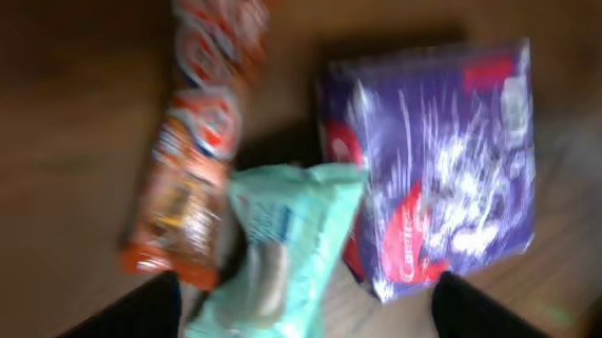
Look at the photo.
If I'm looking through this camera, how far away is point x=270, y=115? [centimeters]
It's about 20.6 centimeters away.
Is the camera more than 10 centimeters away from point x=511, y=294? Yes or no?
yes
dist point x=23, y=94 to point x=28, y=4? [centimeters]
4.2 centimeters
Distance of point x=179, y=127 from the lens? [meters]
Its depth is about 0.173 meters.
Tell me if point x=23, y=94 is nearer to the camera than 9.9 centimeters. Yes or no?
no
